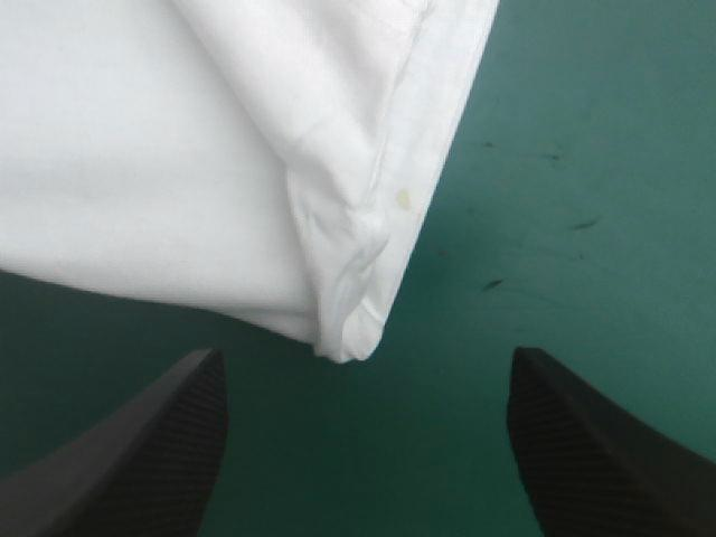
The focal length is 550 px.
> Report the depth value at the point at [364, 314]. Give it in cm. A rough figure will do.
Around 17 centimetres.
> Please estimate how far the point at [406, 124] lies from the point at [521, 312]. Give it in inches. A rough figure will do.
Just about 3 inches.
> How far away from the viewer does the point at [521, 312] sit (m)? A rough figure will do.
Roughly 0.17 metres from the viewpoint.
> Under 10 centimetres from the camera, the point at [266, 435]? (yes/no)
no
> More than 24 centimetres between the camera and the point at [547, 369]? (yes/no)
no
